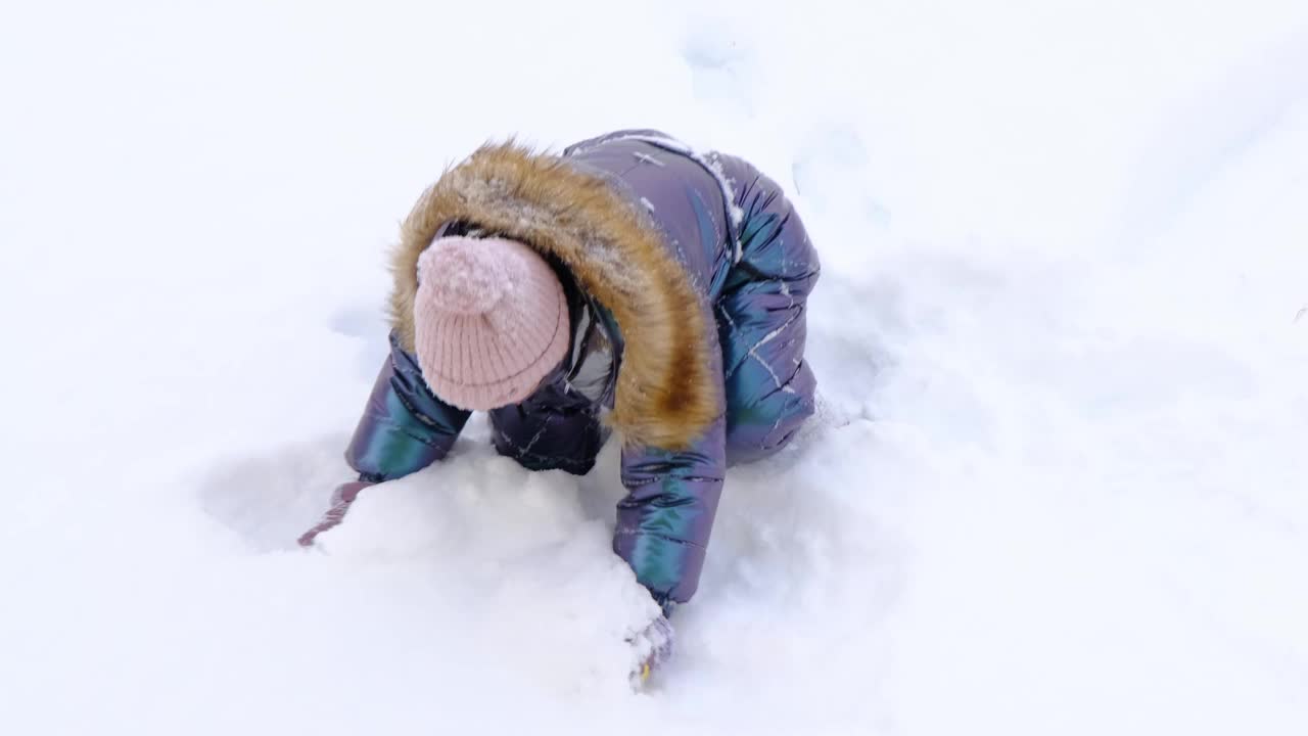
Tell me the distance between the camera and the jacket hood at (x=597, y=265).
A. 0.60 m
B. 0.13 m
C. 1.30 m
D. 0.28 m
Answer: C
Tell me which of the pink knit beanie and the jacket sleeve at (x=671, y=506) is more distant from the lens.
A. the pink knit beanie
B. the jacket sleeve
Answer: B
How far does point (x=890, y=589) lie from the point of view of this shot?
A. 0.74 m
B. 1.61 m
C. 3.51 m
Answer: B
I want to know how far the iridescent purple jacket at (x=574, y=399) is from the camera.
A. 2.80 m
B. 1.57 m
C. 0.88 m
D. 4.99 m
Answer: B
Compute the norm of the vector from the child kneeling in snow at (x=599, y=331) to the pink knit beanie at (x=486, y=321).
A. 0.13 m
B. 0.04 m
C. 0.07 m
D. 0.24 m
Answer: D
Quick one: how much further out is point (x=136, y=205) than point (x=1220, y=455)?
A. 0.37 m
B. 0.76 m
C. 1.58 m
D. 3.26 m
Answer: A
Say whether the child kneeling in snow sits closer to the lens than point (x=756, y=325) does.
A. Yes
B. No
Answer: A
